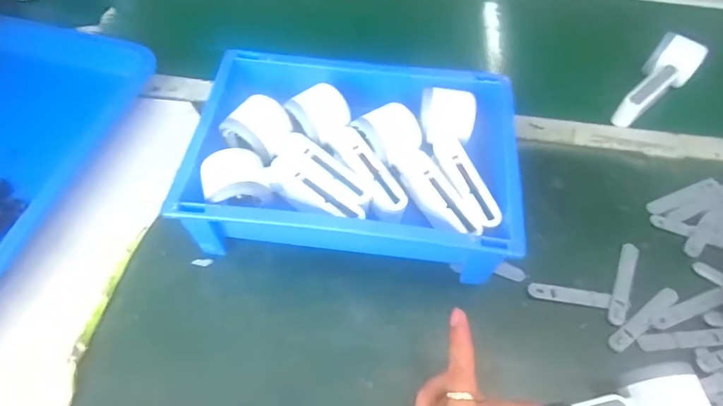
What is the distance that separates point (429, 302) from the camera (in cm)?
43.7

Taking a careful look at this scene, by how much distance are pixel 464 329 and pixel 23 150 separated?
520 mm

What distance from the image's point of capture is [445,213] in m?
0.41

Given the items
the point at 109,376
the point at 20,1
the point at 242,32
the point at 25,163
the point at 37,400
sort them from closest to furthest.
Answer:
the point at 109,376
the point at 25,163
the point at 37,400
the point at 20,1
the point at 242,32

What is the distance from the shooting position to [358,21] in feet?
3.33

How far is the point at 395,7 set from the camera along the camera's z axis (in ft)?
3.31

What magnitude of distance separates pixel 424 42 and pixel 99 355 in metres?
0.91

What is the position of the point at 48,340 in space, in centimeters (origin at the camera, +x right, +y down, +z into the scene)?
(-37.8, 16.6, 54.6)

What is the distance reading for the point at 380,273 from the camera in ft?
1.49

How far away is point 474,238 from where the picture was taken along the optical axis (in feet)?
1.23

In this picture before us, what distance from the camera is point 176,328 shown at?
1.369ft

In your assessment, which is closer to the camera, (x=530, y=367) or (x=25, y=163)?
(x=530, y=367)

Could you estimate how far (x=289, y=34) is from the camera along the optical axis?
101.0cm

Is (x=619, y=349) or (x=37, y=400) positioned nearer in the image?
(x=619, y=349)

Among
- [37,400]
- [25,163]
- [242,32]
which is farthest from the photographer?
[242,32]

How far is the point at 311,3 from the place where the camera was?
99.0 centimetres

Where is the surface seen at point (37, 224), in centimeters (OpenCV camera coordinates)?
(-31.7, 2.1, 44.3)

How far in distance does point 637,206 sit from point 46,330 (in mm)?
697

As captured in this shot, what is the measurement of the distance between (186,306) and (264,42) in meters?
0.73

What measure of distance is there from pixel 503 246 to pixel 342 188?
0.491 feet

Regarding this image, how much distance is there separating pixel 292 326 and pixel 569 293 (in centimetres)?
26.6

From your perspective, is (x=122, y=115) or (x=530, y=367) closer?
(x=530, y=367)

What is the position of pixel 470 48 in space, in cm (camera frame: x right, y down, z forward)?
(24.7, -35.0, 102.5)
